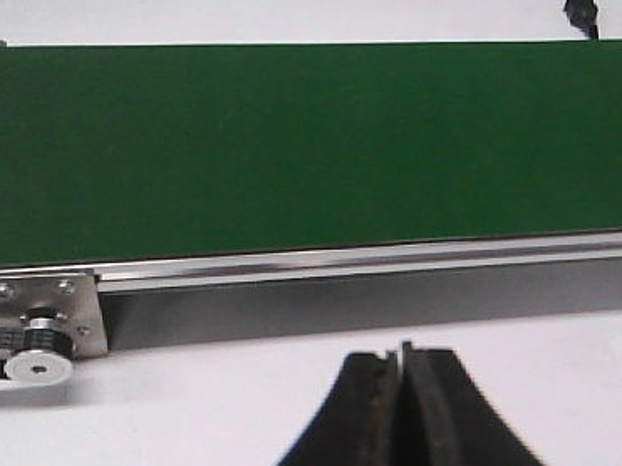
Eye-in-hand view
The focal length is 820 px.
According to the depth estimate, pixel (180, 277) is 38 centimeters from the camera.
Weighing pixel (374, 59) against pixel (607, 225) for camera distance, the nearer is pixel (607, 225).
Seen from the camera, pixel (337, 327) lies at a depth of 43 centimeters.
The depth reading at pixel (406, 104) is 44 centimeters.
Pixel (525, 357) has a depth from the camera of 42 centimeters.
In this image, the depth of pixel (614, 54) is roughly 48 centimeters.
